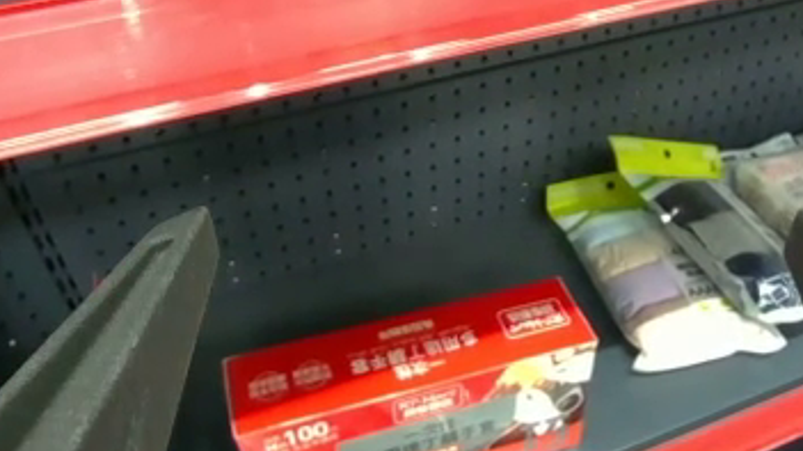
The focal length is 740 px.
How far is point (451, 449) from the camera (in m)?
0.521
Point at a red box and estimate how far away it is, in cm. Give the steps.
Position in the image: (387, 408)
Edges: (242, 448), (590, 361)
Size in pixels = √((590 - 242)² + (448 - 361)²) = 359 px
Real size ≈ 23.4 cm
Distance = focal length · real size / size in pixels = 740 · 23.4 / 359 = 48.2 cm
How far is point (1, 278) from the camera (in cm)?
60.6
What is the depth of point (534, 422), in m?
0.532
